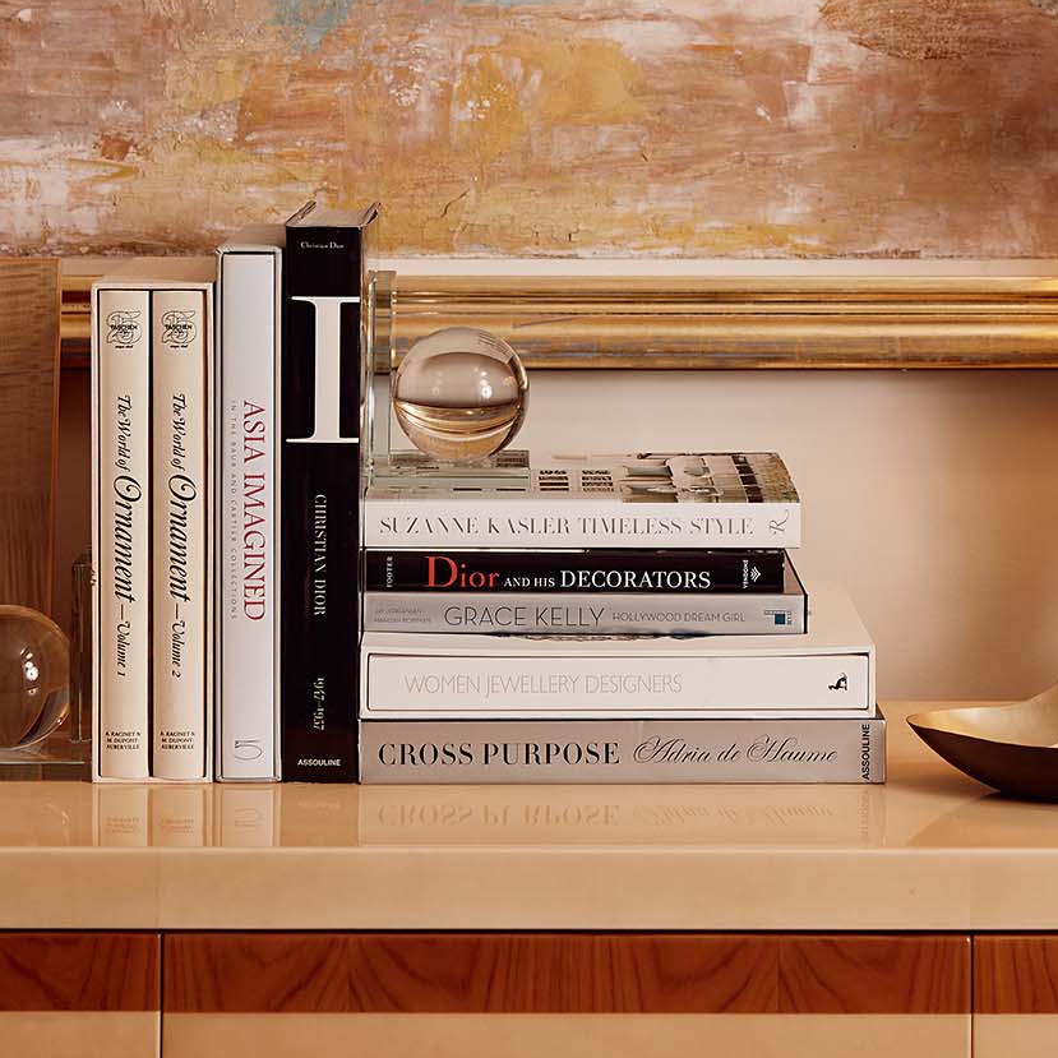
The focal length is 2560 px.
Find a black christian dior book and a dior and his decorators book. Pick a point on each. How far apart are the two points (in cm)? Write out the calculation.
Black christian dior book: at (319, 490), depth ~ 161.8 cm
Dior and his decorators book: at (582, 592), depth ~ 164.0 cm
Gap across the image ~ 17.8 cm
Depth gap = 164.0 - 161.8 = 2.2 cm
Distance = sqrt(gap across the image**2 + depth gap**2) = sqrt(17.8**2 + 2.2**2) = 17.9 cm
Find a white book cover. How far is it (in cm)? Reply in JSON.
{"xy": [249, 512], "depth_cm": 161.1}
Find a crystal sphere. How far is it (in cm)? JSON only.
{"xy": [460, 393], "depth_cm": 174.5}
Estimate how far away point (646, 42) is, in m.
1.909
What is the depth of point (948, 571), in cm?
195.1
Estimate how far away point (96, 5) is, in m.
1.895
